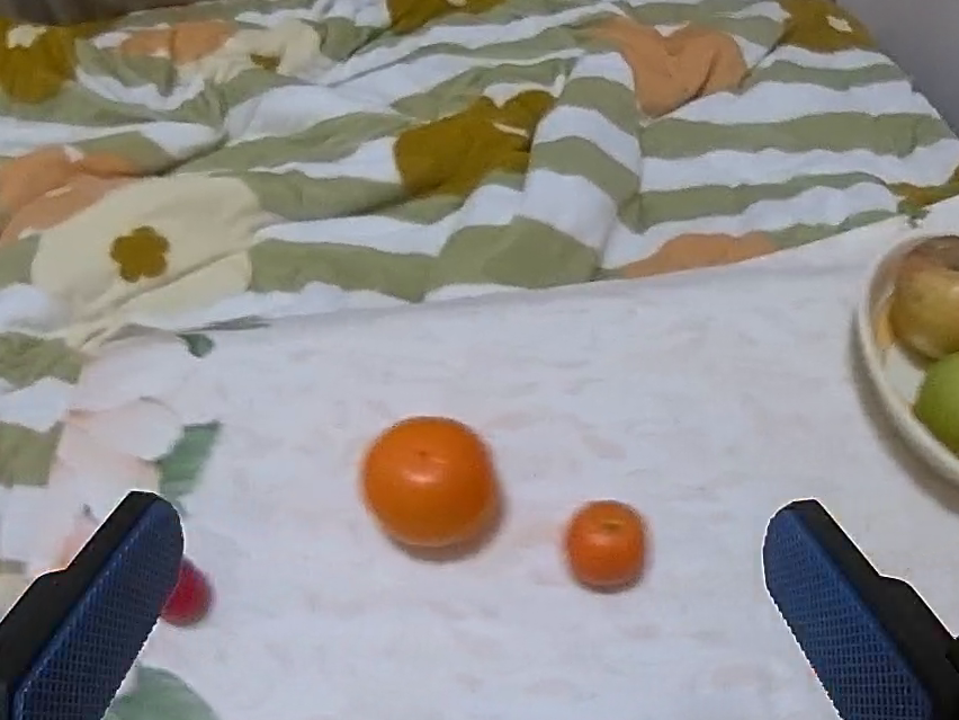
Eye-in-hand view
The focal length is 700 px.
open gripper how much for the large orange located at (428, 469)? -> 2.2 in
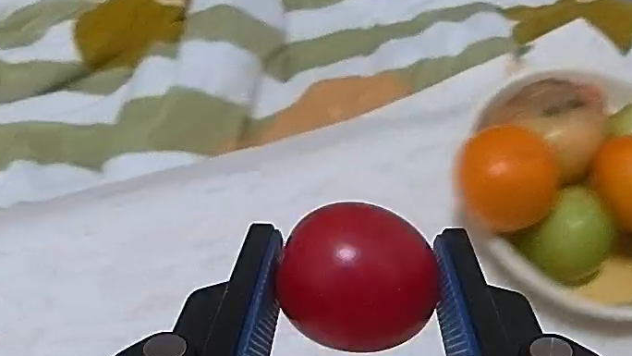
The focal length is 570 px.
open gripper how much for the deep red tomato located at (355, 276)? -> 1.2 in
